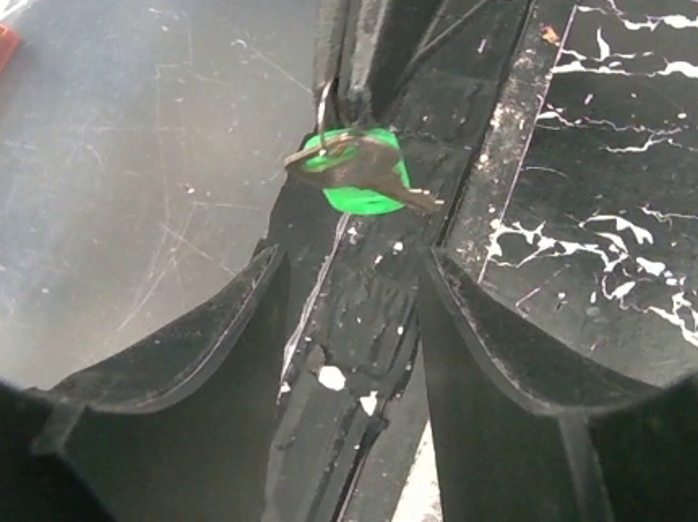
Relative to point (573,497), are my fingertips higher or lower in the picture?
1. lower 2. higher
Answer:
2. higher
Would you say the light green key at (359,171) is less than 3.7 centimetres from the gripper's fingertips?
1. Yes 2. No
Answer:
1. Yes
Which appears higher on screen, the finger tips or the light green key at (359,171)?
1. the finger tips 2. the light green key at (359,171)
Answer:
2. the light green key at (359,171)
